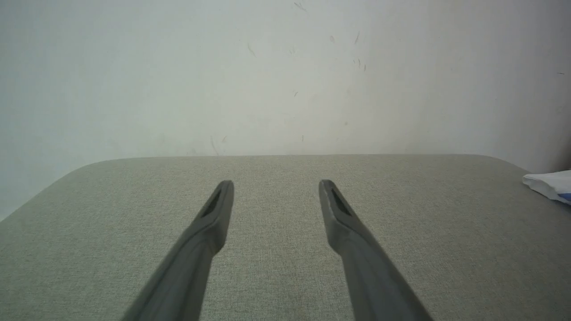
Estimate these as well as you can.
From the lens, the spot at pixel <137, 141> is about 59.0 cm away.
In camera coordinates, the spot at pixel <520, 206> has a depth of 34.9 cm.
The spot at pixel <137, 141> lies at a distance from the spot at pixel <59, 76> of about 22.2 cm.
The segment joining the spot at pixel <520, 206> and the spot at pixel <428, 170> has a length of 15.3 cm.
The camera sees the spot at pixel <397, 183> at a depth of 39.7 cm.
The spot at pixel <397, 183> and the spot at pixel <216, 39> sit about 48.7 cm from each other.
